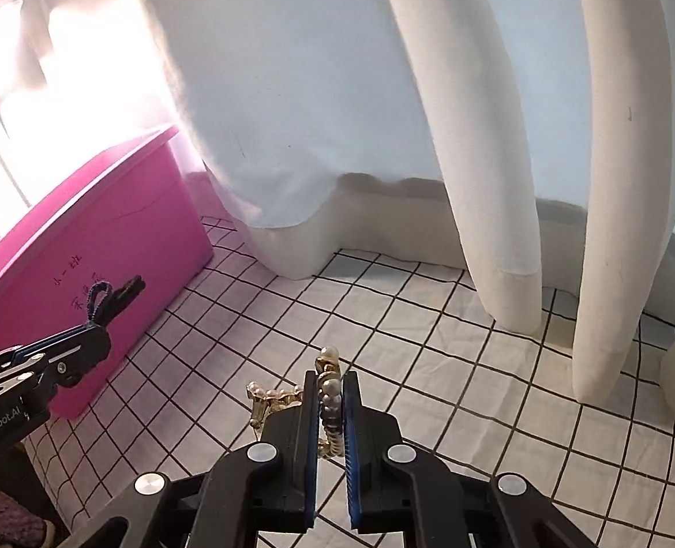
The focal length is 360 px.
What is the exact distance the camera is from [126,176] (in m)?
0.29

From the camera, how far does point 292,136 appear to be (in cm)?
26.9

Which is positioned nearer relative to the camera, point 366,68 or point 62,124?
point 366,68

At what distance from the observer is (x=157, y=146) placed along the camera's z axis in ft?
1.03

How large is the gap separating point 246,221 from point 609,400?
0.36m

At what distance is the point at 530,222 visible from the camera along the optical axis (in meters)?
0.20

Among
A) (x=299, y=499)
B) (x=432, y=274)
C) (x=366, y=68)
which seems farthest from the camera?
(x=432, y=274)

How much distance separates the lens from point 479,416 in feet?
0.73

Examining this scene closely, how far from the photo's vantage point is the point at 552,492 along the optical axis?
16.5cm

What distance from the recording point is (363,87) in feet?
0.83

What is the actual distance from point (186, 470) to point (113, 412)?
0.14 m

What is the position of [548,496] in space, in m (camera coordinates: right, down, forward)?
(0.138, 0.139, 0.165)

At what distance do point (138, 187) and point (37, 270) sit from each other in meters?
0.13

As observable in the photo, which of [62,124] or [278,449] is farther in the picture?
[62,124]

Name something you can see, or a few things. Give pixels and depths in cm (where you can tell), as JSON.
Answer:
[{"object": "black grid", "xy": [442, 370], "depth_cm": 26.0}, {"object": "hair tie", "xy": [111, 301]}, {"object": "bin", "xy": [108, 255], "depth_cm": 28.7}]

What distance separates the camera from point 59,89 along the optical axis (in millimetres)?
391

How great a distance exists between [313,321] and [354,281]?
0.193ft

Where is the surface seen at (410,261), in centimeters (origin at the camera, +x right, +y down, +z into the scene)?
(7.3, -1.3, 35.1)
